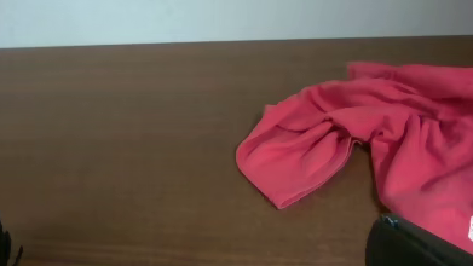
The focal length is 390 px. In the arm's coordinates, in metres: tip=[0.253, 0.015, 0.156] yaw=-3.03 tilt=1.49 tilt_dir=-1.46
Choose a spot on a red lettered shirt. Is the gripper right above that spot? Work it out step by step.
Red lettered shirt: at (468, 129)
Spot straight below the gripper: below the picture
Error right in the picture ~ 0.230 m
Error up in the picture ~ 0.206 m
Picture right, in the arm's axes = (cos(yaw), sin(yaw)) = (cos(-3.03), sin(-3.03)) = (-0.994, -0.111)
Picture up, in the arm's axes = (-sin(yaw), cos(yaw)) = (0.111, -0.994)
Move = error right * picture right + error up * picture up = 0.230 * (-0.994, -0.111) + 0.206 * (0.111, -0.994) = (-0.206, -0.230) m
Goal = tip + move = (0.253, 0.015) + (-0.206, -0.230) = (0.047, -0.215) m
Length of the move = sqrt((-0.206)**2 + (-0.230)**2) = 0.309 m
Lined up (within 0.02 m)? 0.309 >= 0.02, so no
